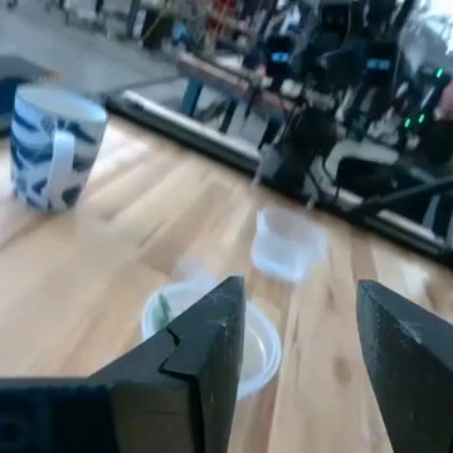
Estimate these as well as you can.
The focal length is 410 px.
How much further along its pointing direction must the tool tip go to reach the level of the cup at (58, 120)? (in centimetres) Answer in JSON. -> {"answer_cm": 30.0}
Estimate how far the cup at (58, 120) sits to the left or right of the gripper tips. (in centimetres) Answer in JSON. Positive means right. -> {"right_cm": -21.2}
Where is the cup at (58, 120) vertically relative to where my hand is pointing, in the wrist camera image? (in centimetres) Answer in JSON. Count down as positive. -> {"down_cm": -2.2}
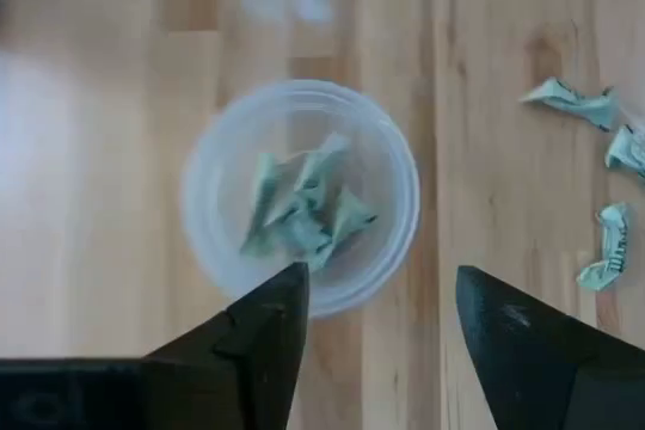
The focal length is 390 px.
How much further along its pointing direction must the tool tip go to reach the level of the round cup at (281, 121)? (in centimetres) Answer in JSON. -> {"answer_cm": 13.8}
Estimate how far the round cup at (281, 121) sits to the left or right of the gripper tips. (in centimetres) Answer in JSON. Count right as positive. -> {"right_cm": -5.4}
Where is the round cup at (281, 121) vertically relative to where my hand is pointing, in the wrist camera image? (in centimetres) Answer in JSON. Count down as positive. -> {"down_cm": -3.1}
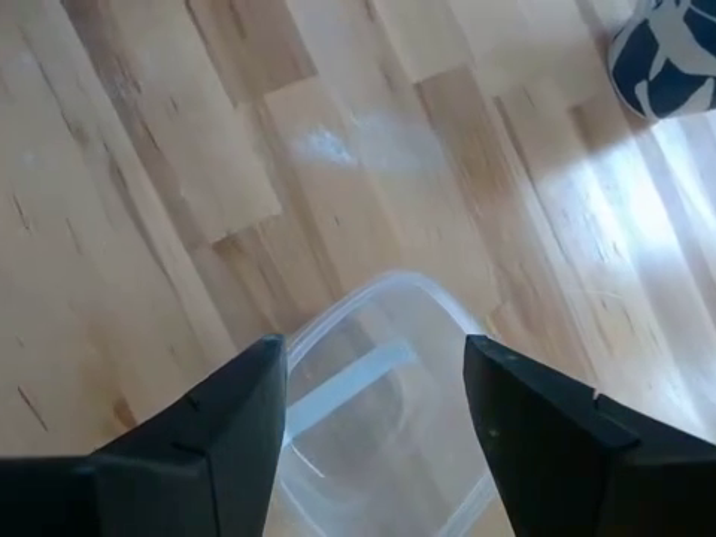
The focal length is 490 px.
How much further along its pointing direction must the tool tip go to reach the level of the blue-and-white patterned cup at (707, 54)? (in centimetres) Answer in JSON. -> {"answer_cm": 16.3}
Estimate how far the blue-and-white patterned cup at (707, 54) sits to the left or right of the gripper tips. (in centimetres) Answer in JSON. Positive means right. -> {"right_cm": 17.3}
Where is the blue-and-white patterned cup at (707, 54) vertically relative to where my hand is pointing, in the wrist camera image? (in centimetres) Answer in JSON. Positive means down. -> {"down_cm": -7.2}
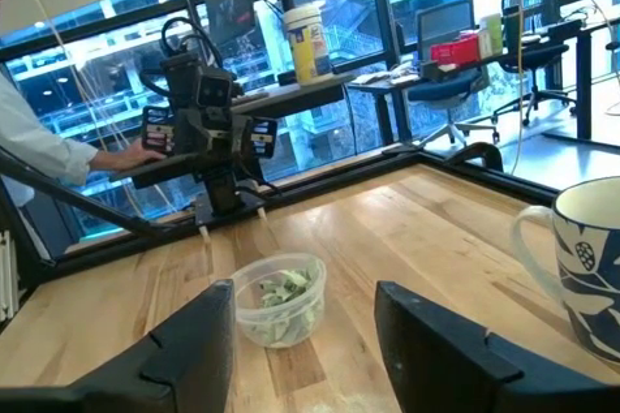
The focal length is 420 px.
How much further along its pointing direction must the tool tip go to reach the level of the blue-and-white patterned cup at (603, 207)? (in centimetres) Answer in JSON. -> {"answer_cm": 17.3}
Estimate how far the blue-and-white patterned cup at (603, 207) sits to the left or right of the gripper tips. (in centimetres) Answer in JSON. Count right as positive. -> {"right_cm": 21.6}
